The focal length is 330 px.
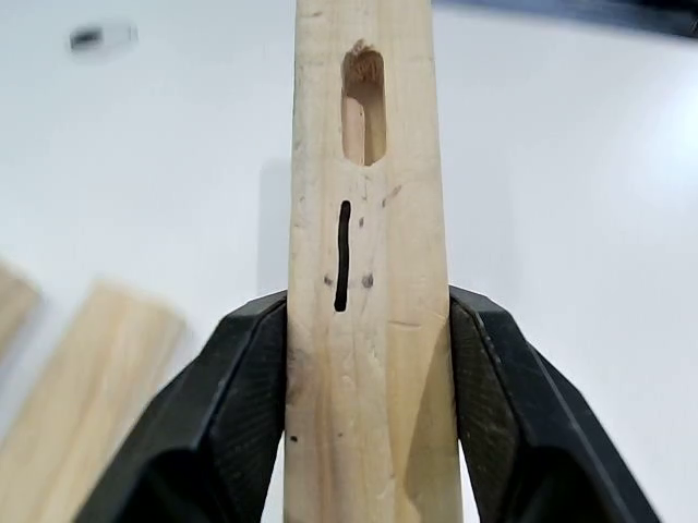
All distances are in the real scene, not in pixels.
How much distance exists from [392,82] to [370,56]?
12 millimetres

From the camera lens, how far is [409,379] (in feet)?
0.259

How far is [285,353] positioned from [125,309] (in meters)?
0.124

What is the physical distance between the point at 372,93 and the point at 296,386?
0.092 metres

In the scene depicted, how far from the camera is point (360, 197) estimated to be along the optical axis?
3.57 inches

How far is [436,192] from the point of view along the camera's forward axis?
3.57 inches

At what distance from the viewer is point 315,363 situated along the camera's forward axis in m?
0.080

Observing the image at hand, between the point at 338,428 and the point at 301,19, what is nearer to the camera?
the point at 338,428

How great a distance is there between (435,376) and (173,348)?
0.134 meters

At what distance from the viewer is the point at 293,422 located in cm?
7.9

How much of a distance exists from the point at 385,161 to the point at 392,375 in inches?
2.29

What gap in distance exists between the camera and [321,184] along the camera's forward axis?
3.61 inches

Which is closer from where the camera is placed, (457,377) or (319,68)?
(457,377)

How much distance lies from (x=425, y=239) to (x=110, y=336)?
0.155 meters

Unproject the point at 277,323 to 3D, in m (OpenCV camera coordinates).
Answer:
(-0.021, 0.011, 0.079)

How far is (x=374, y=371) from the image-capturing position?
8.0 cm

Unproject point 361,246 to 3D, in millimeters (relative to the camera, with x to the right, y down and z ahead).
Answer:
(0, -8, 87)

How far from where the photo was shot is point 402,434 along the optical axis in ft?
0.254

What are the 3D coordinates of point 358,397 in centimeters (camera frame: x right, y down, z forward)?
(-0.1, 2.9, 7.9)

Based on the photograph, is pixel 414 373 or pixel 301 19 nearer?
pixel 414 373

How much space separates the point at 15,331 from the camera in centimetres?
15.6
